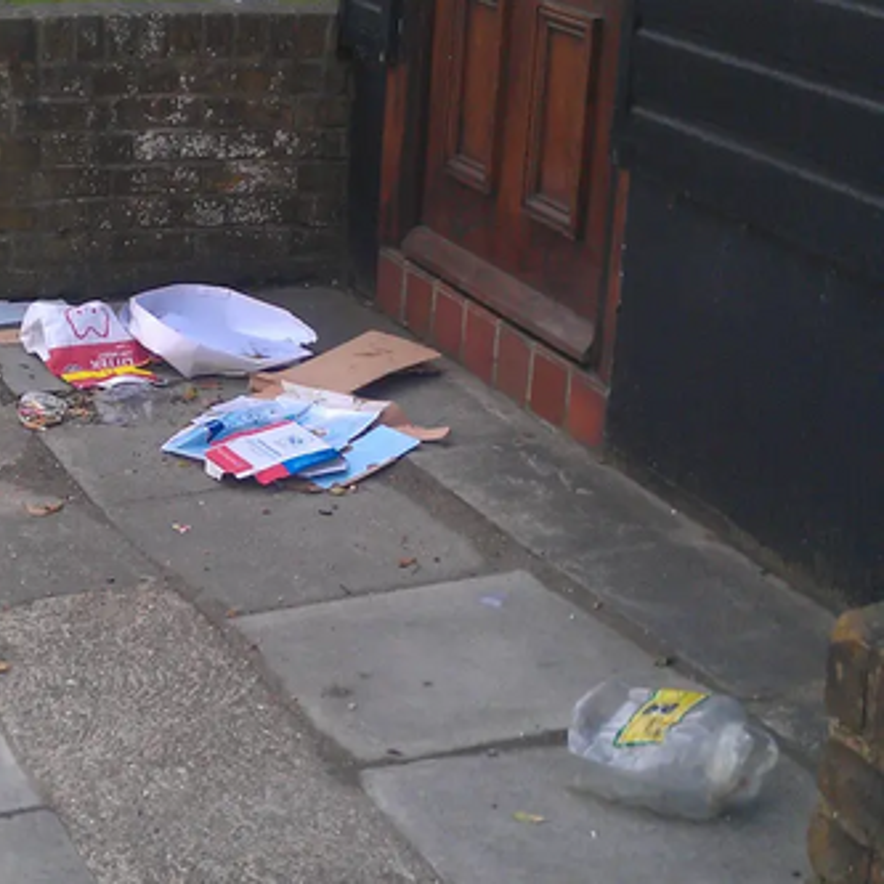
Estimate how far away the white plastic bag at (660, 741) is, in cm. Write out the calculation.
Opposite edges: (567, 731), (776, 765)
Actual size ≈ 39.9 cm
Size in the image = sqrt((776 - 567)^2 + (765 - 731)^2) = 212 px
Focal length ≈ 1920 px
Distance from the camera = focal length * actual size / size in the image = 1920 * 39.9 / 212 = 361.4 cm
